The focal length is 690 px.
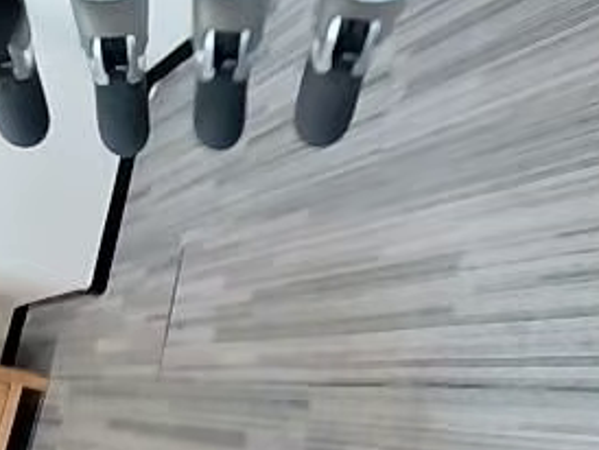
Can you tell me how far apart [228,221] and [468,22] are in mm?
512

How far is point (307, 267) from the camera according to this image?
109.4 centimetres

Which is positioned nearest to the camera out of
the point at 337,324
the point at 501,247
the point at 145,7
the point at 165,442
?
the point at 145,7

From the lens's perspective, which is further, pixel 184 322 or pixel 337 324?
pixel 184 322

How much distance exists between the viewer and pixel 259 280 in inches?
46.16

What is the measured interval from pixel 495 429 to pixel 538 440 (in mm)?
48

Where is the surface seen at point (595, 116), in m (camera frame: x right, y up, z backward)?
(0.308, 0.115, -0.851)

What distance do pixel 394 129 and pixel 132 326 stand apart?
69.9 cm

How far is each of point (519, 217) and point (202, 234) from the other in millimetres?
645

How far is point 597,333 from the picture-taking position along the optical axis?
29.85 inches

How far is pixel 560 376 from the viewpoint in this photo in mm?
767

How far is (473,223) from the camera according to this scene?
2.990 ft

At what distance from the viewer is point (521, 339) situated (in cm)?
81.1

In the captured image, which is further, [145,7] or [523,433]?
[523,433]

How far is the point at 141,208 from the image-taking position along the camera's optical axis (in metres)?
1.589

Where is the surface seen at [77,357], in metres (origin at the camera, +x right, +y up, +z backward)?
(-0.520, -0.315, -1.562)

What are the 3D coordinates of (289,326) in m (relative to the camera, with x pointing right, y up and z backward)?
(-0.016, -0.156, -1.075)

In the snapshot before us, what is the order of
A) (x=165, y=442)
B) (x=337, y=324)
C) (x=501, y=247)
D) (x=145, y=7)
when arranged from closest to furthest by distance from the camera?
(x=145, y=7) → (x=501, y=247) → (x=337, y=324) → (x=165, y=442)

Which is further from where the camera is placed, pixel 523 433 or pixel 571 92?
pixel 571 92

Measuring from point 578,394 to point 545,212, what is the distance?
20.4 centimetres

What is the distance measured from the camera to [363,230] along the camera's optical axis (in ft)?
3.407

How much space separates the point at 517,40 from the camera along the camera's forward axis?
3.190 feet

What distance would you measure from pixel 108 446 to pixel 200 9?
1.327 meters
